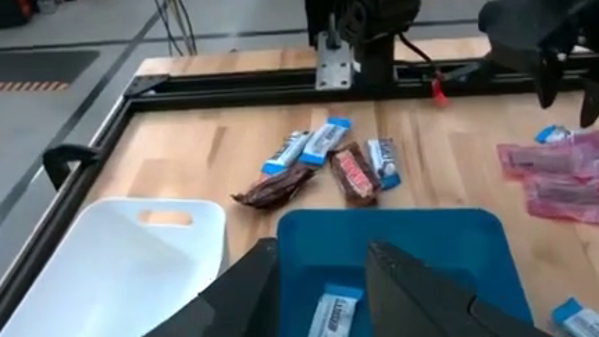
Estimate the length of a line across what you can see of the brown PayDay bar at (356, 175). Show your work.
True size ≈ 3.8 cm
Endpoints: (341, 184), (371, 168)
Size in the image = √((371 - 341)² + (184 - 168)²) = 34 px
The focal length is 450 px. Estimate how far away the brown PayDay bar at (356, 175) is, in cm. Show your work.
Distance = focal length × true size / size in the image = 450 × 3.8 / 34 = 50.3 cm
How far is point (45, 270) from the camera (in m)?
0.359
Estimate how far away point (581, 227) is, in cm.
43.4
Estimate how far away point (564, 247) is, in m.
0.420
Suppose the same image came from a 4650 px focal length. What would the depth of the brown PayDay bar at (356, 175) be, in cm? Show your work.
Distance = focal length × true size / size in the image = 4650 × 3.8 / 34 = 519.7 cm
